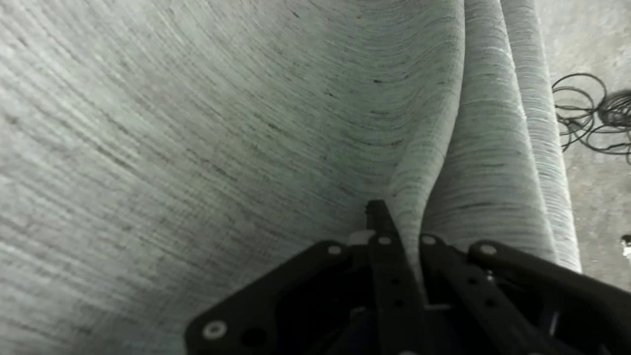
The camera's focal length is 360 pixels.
Measured from the camera, the spot at pixel (401, 334) is 8 centimetres away.
Of the spot at pixel (511, 257) and the spot at pixel (615, 185), the more distant from the viewpoint is the spot at pixel (615, 185).
The camera is separated from the spot at pixel (613, 14) by 127 centimetres.
The spot at pixel (613, 178) is farther from the camera than the spot at pixel (506, 305) by 165 centimetres.
The spot at pixel (211, 330) appears at a camera distance of 9 centimetres.
The 3D distance between the spot at pixel (615, 185) and the spot at pixel (613, 178) comes to 5 centimetres.
Measured point to point, the spot at pixel (401, 334) and the spot at pixel (511, 257) are 6 centimetres apart.
